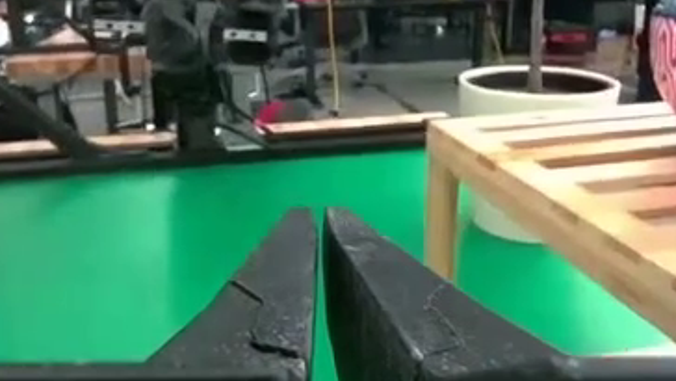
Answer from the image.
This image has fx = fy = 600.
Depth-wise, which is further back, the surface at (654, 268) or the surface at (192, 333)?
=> The surface at (654, 268).
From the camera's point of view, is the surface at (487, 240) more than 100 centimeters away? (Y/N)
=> N.
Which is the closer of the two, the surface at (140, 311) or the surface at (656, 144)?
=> The surface at (656, 144).
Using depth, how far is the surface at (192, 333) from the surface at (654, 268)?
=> 15 centimeters.
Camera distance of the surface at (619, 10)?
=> 472 centimeters.
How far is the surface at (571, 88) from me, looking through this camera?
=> 60 centimeters.
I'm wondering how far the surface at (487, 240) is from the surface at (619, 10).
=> 481 centimeters.
